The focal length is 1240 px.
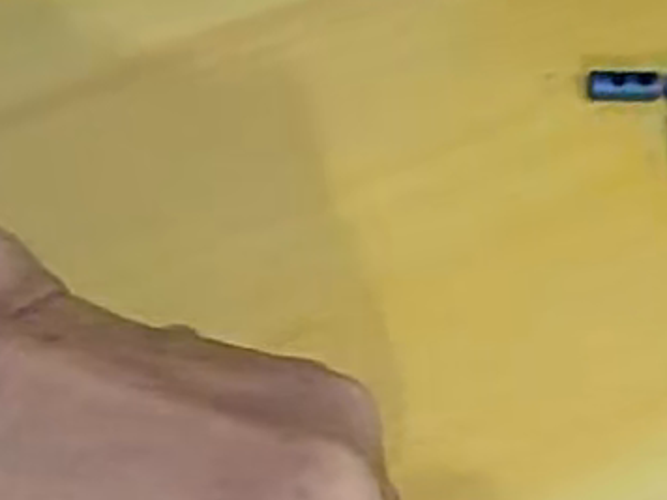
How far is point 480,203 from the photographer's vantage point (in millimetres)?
318

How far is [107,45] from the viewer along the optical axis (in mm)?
347

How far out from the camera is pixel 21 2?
36.0cm

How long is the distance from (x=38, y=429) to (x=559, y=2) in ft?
0.721

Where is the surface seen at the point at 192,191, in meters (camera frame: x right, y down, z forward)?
(-0.036, -0.015, 0.320)

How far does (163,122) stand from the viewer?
33.1 cm

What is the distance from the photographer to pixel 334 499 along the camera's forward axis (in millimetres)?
188

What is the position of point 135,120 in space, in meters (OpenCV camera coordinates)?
(-0.053, -0.035, 0.332)

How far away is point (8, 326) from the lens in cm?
21.3

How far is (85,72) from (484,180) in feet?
0.373

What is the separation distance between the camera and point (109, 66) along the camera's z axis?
0.341 m

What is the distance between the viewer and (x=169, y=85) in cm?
33.7

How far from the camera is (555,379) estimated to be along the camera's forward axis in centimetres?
29.5

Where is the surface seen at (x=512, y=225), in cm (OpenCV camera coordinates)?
(4.5, -0.6, 31.6)
